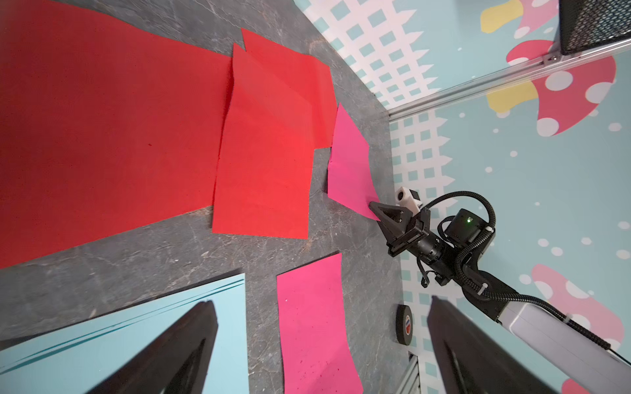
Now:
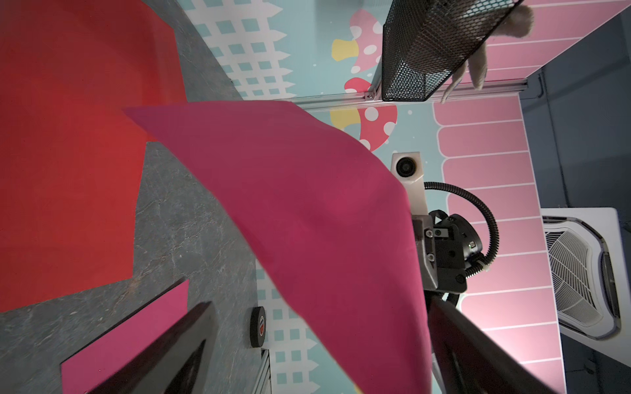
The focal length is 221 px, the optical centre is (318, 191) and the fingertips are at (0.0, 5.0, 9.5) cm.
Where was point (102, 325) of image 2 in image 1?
[293, 263]
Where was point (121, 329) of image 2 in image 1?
[302, 270]
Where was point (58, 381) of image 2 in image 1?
[275, 285]
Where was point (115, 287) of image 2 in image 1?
[299, 242]
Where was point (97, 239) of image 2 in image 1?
[290, 208]
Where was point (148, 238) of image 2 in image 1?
[316, 215]
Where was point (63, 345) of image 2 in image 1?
[277, 265]
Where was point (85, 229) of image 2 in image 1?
[285, 201]
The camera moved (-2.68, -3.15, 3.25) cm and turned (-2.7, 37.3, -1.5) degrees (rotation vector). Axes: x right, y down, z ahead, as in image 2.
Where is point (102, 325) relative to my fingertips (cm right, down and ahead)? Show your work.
Match in image 1: (293, 263)
Lens distortion: small
Corrected for the turn = (293, 263) rotated by (2.7, -37.3, 1.5) degrees = (106, 273)
Parallax in y = 273 - 325 = -52 px
Pixels from centre = 273 - 191 = 82 px
Depth = (focal length * move down - pixels from centre * move ahead) / parallax = (221 * (-3.15) - 82 * 3.25) / (-52) = (-696.15 - 266.5) / (-52) = -962.65 / (-52) = 18.5 cm
Right of the camera: about -18.2 cm
Down from the camera: about 10.6 cm
From the fingertips = (right, down, depth) - fingertips = (-18.2, 10.6, 18.5) - (0.0, 5.0, 9.5) = (-18.2, 5.6, 9.0) cm
Between the fingers? no
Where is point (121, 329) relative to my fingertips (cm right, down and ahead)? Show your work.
Match in image 1: (302, 270)
Lens distortion: small
Corrected for the turn = (302, 270) rotated by (2.7, -37.3, 1.5) degrees = (122, 279)
Parallax in y = 279 - 329 = -50 px
Pixels from centre = 279 - 191 = 88 px
Depth = (focal length * move down - pixels from centre * move ahead) / parallax = (221 * (-3.15) - 88 * 3.25) / (-50) = (-696.15 - 286) / (-50) = -982.15 / (-50) = 19.6 cm
Right of the camera: about -17.6 cm
Down from the camera: about 11.5 cm
From the fingertips = (right, down, depth) - fingertips = (-17.6, 11.5, 19.6) - (0.0, 5.0, 9.5) = (-17.6, 6.5, 10.1) cm
Between the fingers? no
